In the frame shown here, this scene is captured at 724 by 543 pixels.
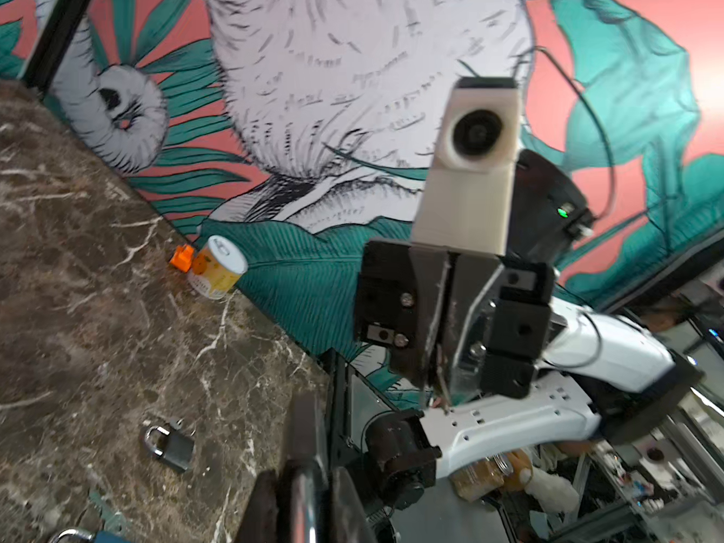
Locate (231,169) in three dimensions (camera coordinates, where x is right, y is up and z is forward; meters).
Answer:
(-0.244, 0.177, 0.647)

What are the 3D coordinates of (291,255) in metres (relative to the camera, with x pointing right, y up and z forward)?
(-0.143, 0.030, 0.703)

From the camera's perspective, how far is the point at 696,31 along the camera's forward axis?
0.608m

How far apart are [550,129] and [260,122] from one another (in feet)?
1.550

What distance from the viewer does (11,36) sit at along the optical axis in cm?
49.6

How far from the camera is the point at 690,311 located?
73.4 cm

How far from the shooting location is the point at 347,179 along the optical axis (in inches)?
25.96

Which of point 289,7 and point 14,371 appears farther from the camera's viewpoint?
point 289,7

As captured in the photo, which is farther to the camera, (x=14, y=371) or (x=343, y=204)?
(x=343, y=204)

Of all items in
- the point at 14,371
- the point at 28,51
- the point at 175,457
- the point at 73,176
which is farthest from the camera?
the point at 28,51

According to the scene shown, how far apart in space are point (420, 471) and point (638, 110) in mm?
603

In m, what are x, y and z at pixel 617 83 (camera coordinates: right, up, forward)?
(0.373, 0.262, 0.625)

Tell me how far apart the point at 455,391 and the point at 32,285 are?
413mm

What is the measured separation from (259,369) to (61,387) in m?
0.276

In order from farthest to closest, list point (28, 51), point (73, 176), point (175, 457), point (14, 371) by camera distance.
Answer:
point (28, 51) → point (73, 176) → point (175, 457) → point (14, 371)

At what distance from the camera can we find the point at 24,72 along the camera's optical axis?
0.553 meters

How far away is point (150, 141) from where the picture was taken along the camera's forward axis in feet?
2.054

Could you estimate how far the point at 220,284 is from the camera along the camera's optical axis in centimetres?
54.1

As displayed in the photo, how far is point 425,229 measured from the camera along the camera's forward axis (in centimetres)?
20.2

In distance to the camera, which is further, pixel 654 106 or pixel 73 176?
pixel 654 106

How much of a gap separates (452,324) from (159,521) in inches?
12.38

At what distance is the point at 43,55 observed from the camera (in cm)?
55.1

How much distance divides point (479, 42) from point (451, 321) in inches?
22.74
